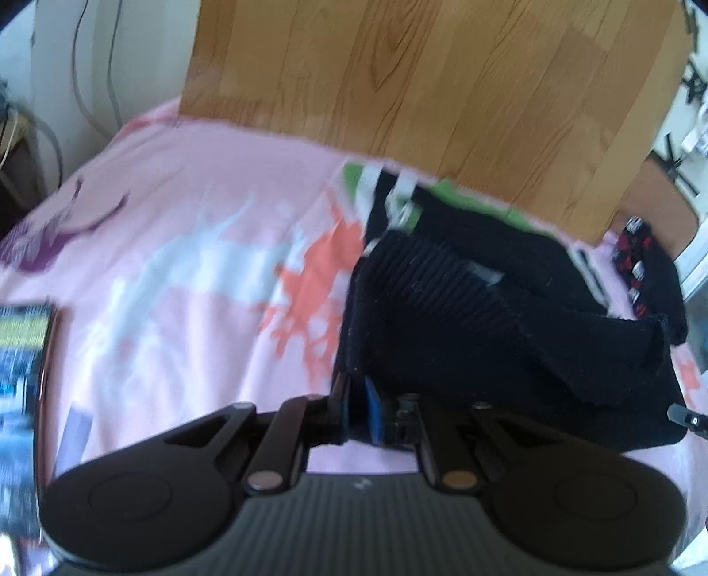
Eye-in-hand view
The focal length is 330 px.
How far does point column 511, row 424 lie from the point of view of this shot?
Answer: About 3.1 in from the camera.
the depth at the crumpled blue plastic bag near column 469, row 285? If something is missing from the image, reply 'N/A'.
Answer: N/A
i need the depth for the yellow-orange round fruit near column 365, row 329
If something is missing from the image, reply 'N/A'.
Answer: N/A
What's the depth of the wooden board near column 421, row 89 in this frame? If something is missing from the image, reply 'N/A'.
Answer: It's roughly 14.4 in from the lens.
